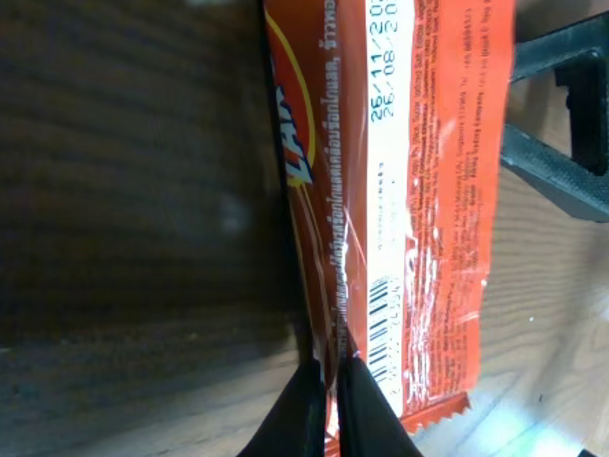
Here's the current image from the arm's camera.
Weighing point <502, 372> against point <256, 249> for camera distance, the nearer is point <256, 249>.
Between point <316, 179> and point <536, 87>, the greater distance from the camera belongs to point <536, 87>.
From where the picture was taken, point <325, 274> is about 9 cm away.
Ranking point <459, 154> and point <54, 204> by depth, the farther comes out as point <459, 154>.
